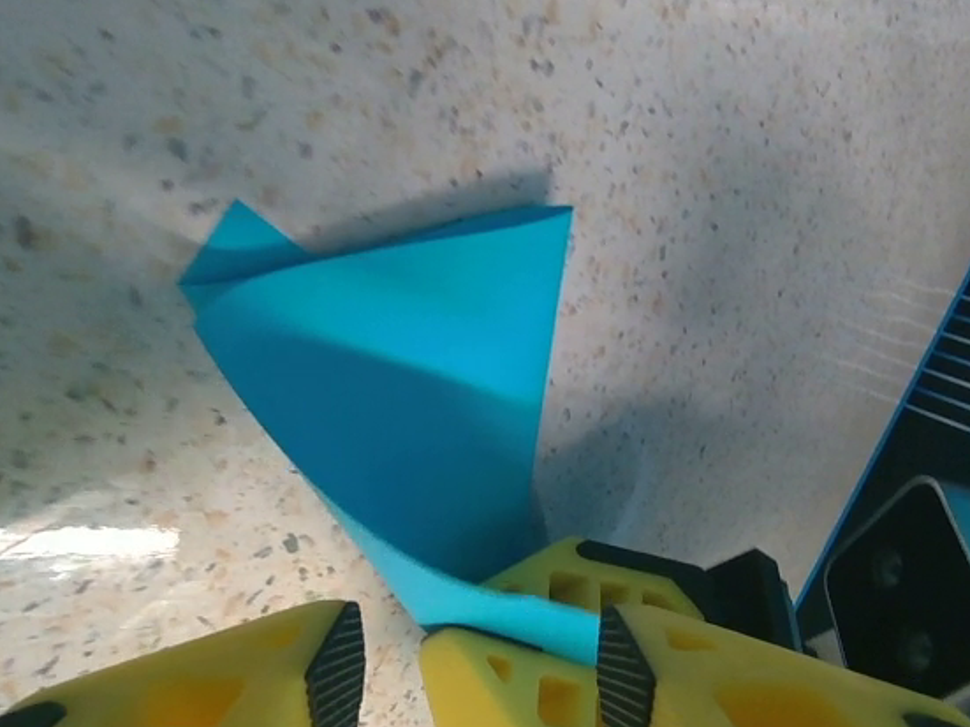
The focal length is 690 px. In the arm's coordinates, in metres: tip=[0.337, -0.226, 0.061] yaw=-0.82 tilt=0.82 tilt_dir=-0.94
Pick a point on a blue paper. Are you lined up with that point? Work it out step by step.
Blue paper: at (391, 361)
Where the gripper would land if it went straight down: (280, 472)
Error right in the picture: about 0.024 m
Error up in the picture: about 0.014 m
Picture right, in the arm's axes = (cos(yaw), sin(yaw)) = (cos(-0.82), sin(-0.82)) = (0.682, -0.731)
Picture up, in the arm's axes = (-sin(yaw), cos(yaw)) = (0.731, 0.682)
Move = error right * picture right + error up * picture up = 0.024 * (0.682, -0.731) + 0.014 * (0.731, 0.682) = (0.027, -0.008) m
Target = tip + move = (0.337, -0.226) + (0.027, -0.008) = (0.364, -0.234) m
Distance to move = sqrt(0.027^2 + (-0.008)^2) = 0.028 m
Lined up (within 0.02 m)? 0.028 >= 0.02, so no
